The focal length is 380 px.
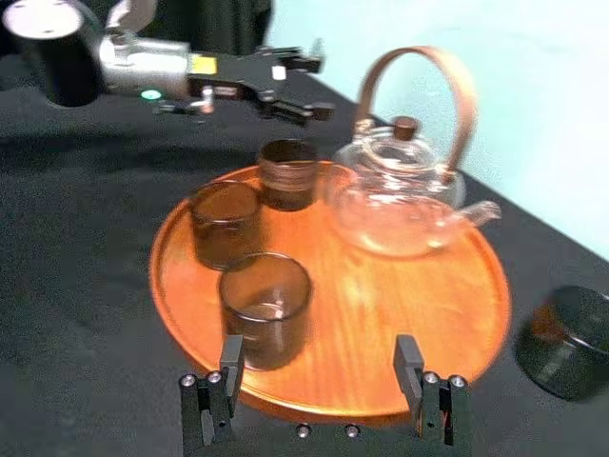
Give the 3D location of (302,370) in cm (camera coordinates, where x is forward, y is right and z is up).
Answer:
(27.5, -0.3, -10.0)

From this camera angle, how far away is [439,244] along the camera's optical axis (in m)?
0.361

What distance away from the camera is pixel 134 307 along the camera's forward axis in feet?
1.029

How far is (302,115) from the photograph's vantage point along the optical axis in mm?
384

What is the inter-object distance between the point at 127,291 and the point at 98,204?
0.490 ft

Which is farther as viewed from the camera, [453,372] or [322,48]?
[322,48]

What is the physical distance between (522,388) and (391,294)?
123 mm

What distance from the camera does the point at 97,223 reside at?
0.395 metres

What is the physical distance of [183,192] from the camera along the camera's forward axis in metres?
0.451

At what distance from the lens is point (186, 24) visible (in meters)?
0.961

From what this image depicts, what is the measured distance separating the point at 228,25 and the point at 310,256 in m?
0.861

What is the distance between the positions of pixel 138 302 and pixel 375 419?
0.212 metres

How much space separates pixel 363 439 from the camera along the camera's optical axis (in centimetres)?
12.4

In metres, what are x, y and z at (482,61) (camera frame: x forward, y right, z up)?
(0.499, 0.237, 0.232)

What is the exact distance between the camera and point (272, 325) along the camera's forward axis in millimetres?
232

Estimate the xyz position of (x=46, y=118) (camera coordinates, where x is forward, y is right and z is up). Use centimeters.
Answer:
(58.1, -40.8, 18.1)

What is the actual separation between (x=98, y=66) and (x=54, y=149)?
0.720ft

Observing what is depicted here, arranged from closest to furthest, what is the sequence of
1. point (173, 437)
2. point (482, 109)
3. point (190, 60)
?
point (173, 437)
point (190, 60)
point (482, 109)

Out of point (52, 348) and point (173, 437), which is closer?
point (173, 437)

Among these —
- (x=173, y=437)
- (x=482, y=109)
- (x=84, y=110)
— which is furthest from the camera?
(x=84, y=110)

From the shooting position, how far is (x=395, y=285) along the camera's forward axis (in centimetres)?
35.2

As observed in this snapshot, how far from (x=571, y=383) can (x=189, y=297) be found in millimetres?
300

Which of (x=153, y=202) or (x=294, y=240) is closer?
(x=294, y=240)
